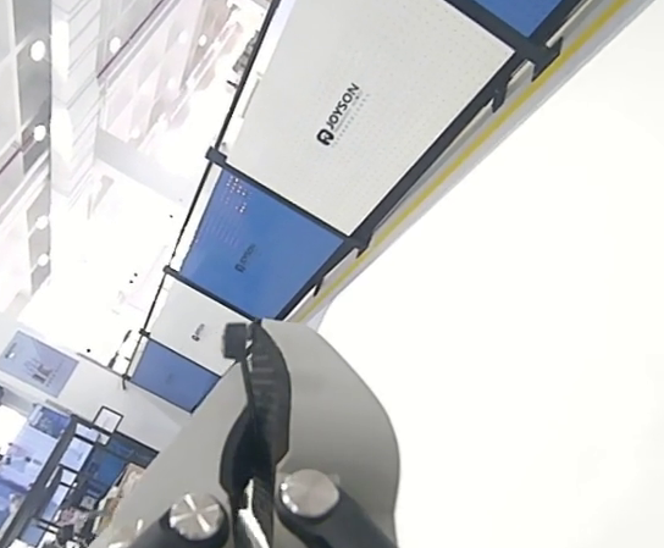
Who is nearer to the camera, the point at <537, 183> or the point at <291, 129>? point at <537, 183>
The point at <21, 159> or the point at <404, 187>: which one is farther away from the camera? point at <21, 159>
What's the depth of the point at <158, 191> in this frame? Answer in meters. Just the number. 6.94
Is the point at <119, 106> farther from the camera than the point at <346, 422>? yes
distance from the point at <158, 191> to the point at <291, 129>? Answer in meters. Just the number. 4.46
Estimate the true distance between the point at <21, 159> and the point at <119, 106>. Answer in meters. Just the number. 1.40
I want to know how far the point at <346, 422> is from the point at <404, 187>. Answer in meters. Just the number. 2.97
